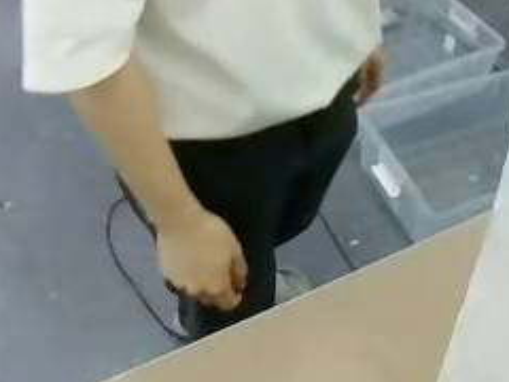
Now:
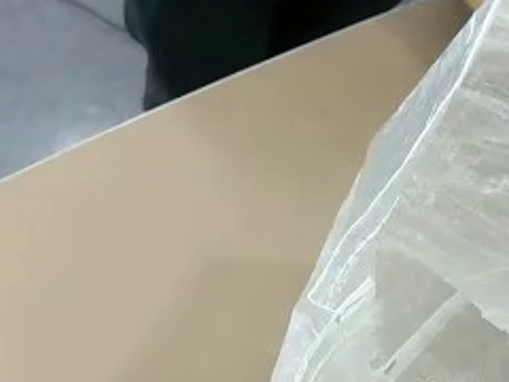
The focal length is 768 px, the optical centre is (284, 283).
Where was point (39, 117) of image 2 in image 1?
[115, 368]
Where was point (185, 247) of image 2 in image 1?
out of view
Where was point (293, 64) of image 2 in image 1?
[331, 295]
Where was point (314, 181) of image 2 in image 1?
out of view
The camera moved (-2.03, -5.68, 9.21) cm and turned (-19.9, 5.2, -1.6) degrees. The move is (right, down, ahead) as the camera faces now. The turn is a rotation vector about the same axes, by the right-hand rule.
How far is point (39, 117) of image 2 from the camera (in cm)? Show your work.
Match in image 1: (115, 368)
Lens distortion: too large to triangulate
Depth ≈ 137.2 cm
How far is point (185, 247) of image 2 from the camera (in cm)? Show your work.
Match in image 1: out of view, so can't triangulate
Depth ≈ 43.3 cm
